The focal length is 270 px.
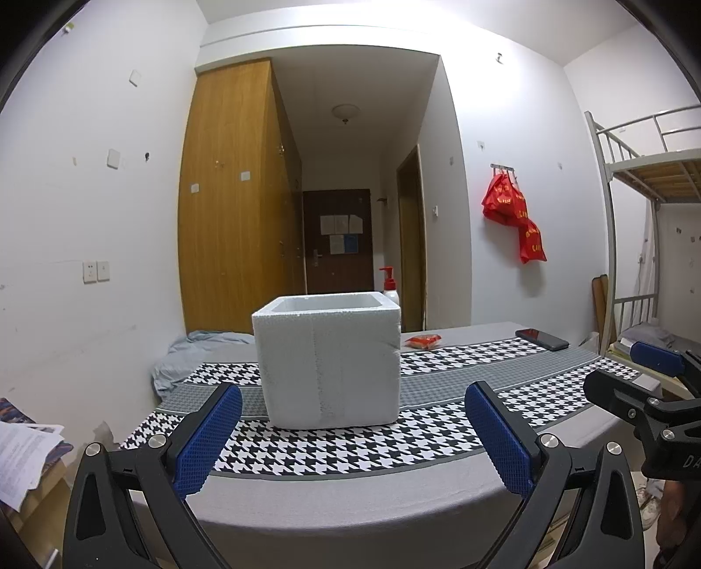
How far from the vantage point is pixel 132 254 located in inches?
39.61

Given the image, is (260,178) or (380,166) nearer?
(260,178)

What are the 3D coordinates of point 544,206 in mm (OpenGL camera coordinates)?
(1414, 722, -1519)

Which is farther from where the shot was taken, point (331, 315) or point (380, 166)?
point (380, 166)

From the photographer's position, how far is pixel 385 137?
9.897ft

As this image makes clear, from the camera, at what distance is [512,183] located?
57.84 inches

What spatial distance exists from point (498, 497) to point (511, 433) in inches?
8.64

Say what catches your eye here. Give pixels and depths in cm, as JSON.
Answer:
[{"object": "houndstooth table cover", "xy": [438, 442], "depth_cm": 29.2}, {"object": "grey-blue cloth", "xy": [193, 355], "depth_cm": 127.8}, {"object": "white foam box", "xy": [329, 363], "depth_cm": 32.0}]

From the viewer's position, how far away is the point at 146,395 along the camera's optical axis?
1.032 metres

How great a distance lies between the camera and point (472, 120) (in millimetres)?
1385

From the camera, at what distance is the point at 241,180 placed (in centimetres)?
144.9

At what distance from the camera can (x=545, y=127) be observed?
1.409 metres

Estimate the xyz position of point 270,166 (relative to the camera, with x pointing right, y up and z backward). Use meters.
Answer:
(-0.596, 1.007, -1.718)

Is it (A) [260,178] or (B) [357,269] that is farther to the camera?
(B) [357,269]

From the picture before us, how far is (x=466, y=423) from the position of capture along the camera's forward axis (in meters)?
0.321

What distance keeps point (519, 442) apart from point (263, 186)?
5.932 ft

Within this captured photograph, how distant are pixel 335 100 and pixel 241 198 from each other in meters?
1.584

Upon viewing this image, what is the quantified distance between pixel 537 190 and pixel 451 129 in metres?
0.765
